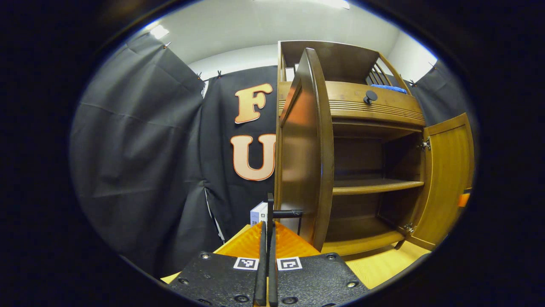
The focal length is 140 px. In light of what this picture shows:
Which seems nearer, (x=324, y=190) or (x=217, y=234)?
(x=324, y=190)

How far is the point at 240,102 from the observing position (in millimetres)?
884

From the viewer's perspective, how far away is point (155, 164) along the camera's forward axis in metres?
0.521

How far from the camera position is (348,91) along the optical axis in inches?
13.30

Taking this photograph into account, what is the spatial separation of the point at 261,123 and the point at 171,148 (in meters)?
0.588

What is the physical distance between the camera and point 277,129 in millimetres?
385

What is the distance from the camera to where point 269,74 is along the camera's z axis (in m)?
0.860

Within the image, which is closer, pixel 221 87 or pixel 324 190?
pixel 324 190

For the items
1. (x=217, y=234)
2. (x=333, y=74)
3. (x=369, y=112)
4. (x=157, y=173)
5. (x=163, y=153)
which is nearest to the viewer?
(x=369, y=112)

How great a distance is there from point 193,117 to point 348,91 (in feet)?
3.177

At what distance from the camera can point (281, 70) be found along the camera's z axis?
0.451 metres

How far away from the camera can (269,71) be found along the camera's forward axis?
86.8 centimetres

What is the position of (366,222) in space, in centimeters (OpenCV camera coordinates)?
(52.6, 42.2, 53.1)

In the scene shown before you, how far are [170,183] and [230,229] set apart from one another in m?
0.628

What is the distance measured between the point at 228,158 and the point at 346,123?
77.5 cm

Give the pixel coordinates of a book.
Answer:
[257, 212]

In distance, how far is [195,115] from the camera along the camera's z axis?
874mm

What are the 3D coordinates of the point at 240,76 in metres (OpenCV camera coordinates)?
(-0.260, -0.744, 0.938)
